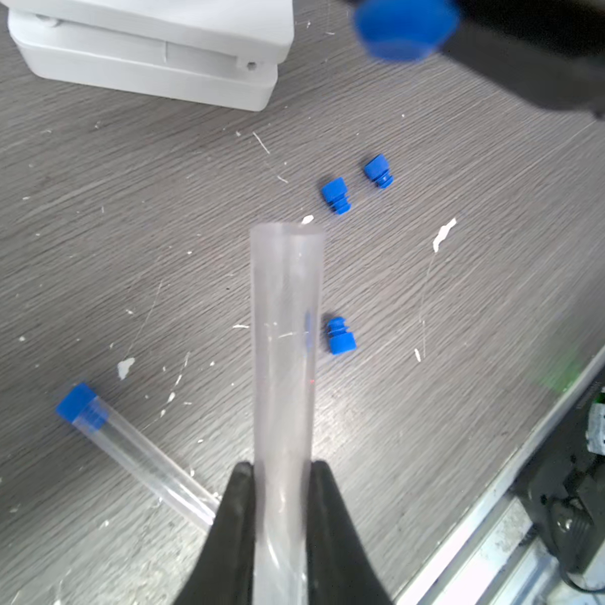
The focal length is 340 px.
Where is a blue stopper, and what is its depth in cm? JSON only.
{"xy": [76, 406], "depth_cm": 15.8}
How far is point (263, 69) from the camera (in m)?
0.21
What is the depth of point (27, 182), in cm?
18.0
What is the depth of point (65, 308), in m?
0.18
